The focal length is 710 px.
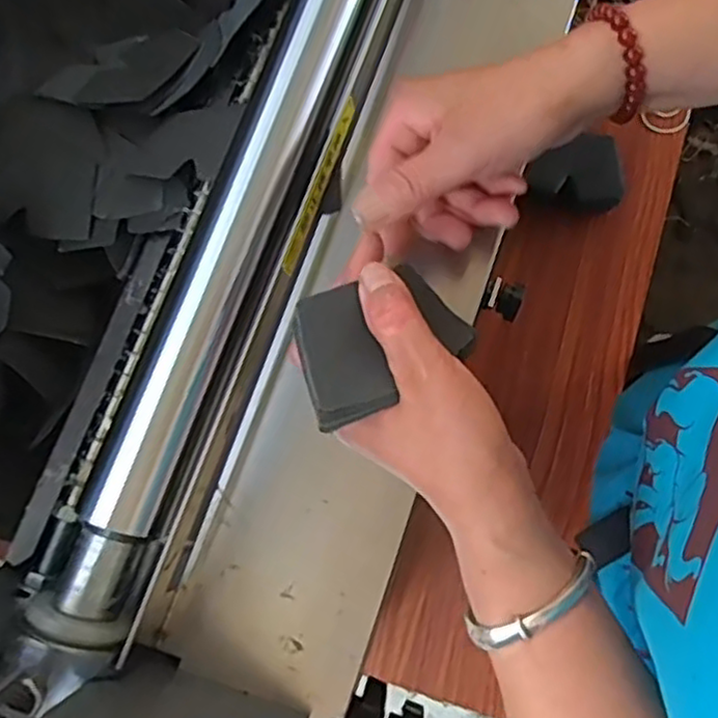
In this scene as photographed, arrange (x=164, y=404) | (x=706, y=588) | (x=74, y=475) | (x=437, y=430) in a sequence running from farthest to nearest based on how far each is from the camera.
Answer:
1. (x=74, y=475)
2. (x=164, y=404)
3. (x=437, y=430)
4. (x=706, y=588)

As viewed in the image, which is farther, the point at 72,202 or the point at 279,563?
the point at 72,202

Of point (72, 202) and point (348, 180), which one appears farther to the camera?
point (72, 202)

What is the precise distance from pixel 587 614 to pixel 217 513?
192mm

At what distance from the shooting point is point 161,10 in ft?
1.727

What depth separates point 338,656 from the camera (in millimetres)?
376

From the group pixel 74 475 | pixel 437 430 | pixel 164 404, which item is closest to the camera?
pixel 437 430

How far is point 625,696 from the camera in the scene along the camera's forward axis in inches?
11.35

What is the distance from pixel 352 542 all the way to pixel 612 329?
30.2cm

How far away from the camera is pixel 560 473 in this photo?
0.555m

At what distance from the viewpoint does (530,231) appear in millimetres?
577

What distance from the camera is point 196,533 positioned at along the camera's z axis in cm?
40.0

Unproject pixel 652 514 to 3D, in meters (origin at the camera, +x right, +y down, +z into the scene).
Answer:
(0.141, 0.072, 0.330)

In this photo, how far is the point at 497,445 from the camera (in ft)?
0.956

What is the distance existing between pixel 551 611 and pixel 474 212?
0.188 meters

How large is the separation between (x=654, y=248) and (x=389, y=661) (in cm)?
38.5

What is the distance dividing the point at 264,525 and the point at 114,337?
15.7 centimetres

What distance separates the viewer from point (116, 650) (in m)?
0.356

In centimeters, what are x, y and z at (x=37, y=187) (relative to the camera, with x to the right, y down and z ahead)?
(-19.2, -10.9, 46.4)

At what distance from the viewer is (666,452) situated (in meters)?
0.326

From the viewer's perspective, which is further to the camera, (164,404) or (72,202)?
(72,202)

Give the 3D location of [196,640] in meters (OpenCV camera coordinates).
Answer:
(-0.075, 0.137, 0.388)

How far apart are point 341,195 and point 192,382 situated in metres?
0.129
